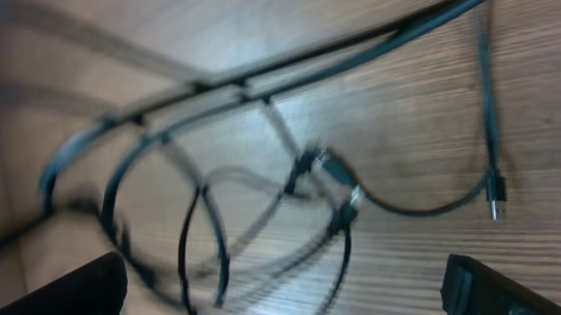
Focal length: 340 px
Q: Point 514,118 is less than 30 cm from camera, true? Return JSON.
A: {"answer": true}
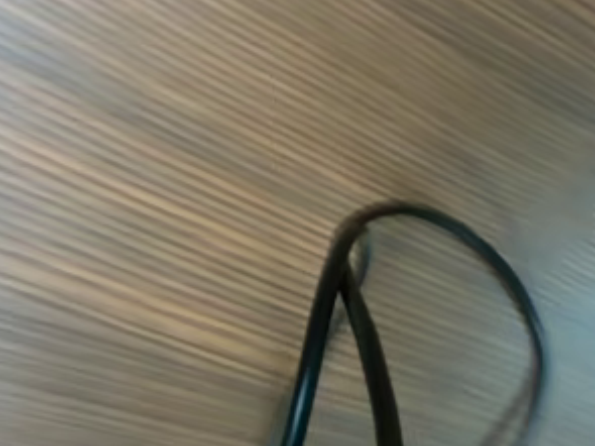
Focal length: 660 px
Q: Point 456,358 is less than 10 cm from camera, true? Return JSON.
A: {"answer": false}
